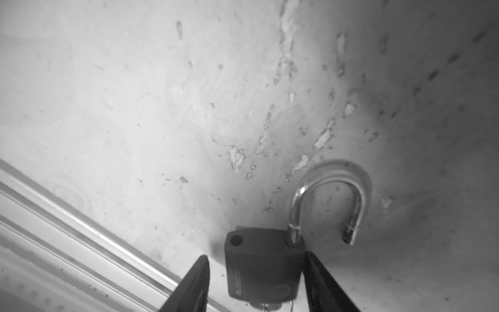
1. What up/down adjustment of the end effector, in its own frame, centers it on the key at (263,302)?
Down: 1.2 centimeters.
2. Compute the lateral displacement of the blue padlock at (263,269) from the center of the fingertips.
Right: 0.5 centimeters.
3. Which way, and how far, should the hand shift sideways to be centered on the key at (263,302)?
Right: 0.6 centimeters.
